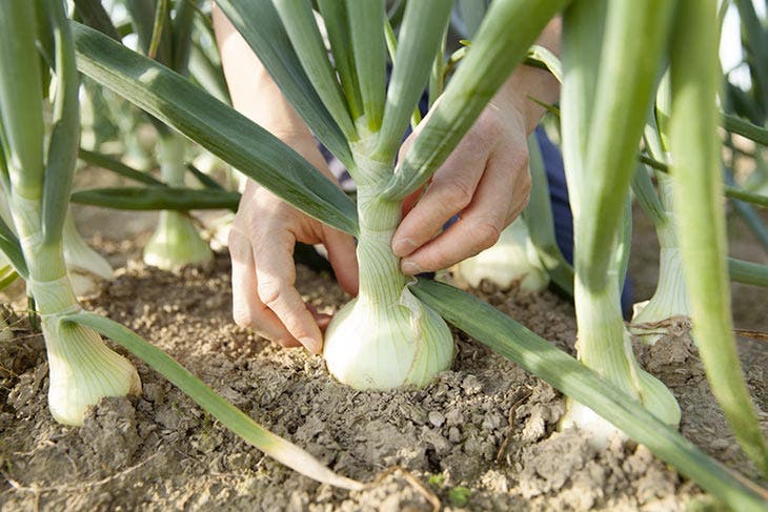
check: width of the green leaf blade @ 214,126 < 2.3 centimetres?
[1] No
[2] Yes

1

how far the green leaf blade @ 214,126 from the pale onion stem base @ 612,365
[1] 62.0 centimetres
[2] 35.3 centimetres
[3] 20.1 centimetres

2

